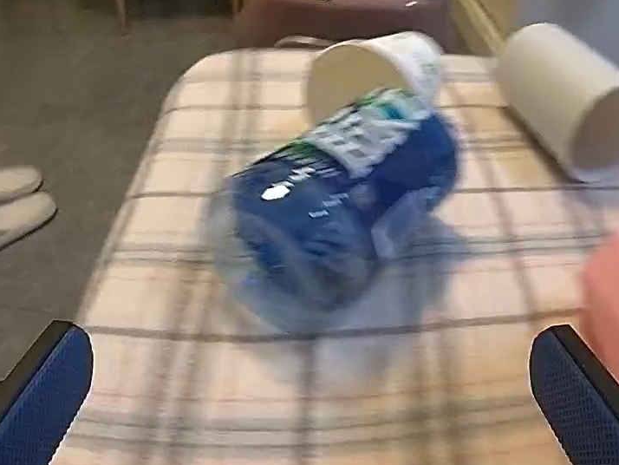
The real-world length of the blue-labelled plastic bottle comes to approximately 11.8 centimeters.
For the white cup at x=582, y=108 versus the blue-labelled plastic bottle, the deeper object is the white cup.
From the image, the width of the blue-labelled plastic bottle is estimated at 5.9 centimeters.
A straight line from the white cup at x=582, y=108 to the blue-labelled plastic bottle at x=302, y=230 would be 18.6 centimeters long.
